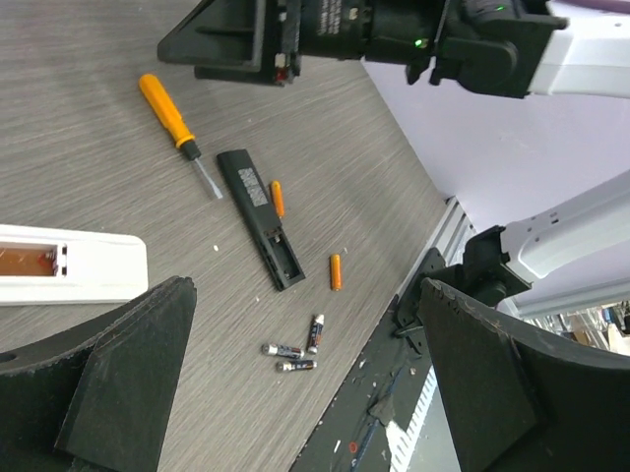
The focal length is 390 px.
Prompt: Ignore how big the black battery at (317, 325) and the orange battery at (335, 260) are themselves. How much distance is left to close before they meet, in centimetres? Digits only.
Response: 4

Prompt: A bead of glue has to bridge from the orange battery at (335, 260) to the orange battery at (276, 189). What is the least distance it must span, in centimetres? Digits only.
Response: 8

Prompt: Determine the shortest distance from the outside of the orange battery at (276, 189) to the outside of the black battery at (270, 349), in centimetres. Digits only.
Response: 13

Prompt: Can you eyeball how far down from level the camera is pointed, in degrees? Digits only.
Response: 40

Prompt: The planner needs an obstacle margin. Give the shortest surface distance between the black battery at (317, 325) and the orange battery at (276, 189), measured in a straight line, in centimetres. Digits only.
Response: 11

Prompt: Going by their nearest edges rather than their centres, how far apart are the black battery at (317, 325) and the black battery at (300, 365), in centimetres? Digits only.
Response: 1

